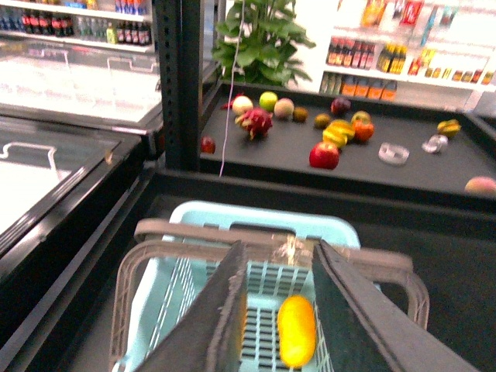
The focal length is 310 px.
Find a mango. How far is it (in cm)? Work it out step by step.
Position in the image: (296, 328)
Endpoints: (278, 332), (316, 330)
Size in the image = sqrt((316 - 278)**2 + (332 - 330)**2) = 38 px
Actual size ~ 6.0 cm
Depth = focal length * actual size / size in the image = 310 * 6.0 / 38 = 48.9 cm
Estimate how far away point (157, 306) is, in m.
0.383
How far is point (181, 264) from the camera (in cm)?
49.3
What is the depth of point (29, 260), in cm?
44.2
